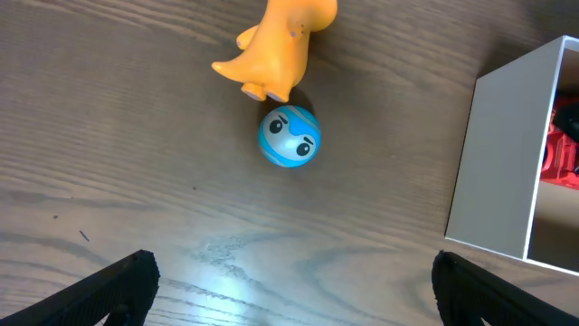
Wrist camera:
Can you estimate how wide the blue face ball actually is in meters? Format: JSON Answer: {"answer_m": 0.055}
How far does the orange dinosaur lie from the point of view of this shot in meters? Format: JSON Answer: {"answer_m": 0.259}
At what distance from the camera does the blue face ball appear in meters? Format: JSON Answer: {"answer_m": 0.252}
